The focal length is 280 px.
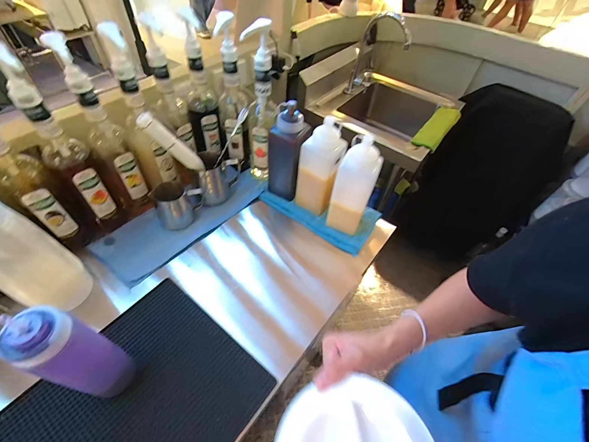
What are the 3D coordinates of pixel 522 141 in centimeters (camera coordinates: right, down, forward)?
(96.3, -33.6, 117.4)

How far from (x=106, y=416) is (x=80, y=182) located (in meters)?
0.408

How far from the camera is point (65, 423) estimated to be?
16.89 inches

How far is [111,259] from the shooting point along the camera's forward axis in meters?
0.581

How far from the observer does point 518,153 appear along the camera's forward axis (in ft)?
4.043

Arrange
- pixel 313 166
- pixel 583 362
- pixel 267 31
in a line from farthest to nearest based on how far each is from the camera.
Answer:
1. pixel 313 166
2. pixel 267 31
3. pixel 583 362

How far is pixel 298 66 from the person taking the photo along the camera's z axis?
3.830 feet

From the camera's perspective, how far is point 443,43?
4.092 feet

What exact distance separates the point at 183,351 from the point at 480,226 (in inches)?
65.04

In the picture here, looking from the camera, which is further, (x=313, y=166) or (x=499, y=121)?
(x=499, y=121)

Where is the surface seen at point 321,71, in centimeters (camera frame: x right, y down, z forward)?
(11.5, -64.2, 119.0)

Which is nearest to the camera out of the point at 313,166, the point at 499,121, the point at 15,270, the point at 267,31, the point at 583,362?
the point at 583,362

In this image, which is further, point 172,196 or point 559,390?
point 172,196

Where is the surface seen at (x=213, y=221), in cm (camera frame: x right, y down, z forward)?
(-20.0, 0.0, 68.8)

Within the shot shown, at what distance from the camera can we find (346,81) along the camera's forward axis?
1161mm

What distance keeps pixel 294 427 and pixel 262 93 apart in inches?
22.99

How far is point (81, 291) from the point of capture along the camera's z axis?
1.709ft

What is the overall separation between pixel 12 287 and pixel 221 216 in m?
0.388

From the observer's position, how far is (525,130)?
1.129 metres

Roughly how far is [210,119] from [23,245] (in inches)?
17.04

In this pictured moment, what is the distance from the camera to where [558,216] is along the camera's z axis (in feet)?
0.748

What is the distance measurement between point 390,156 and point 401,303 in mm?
856

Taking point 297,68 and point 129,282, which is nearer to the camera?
point 129,282
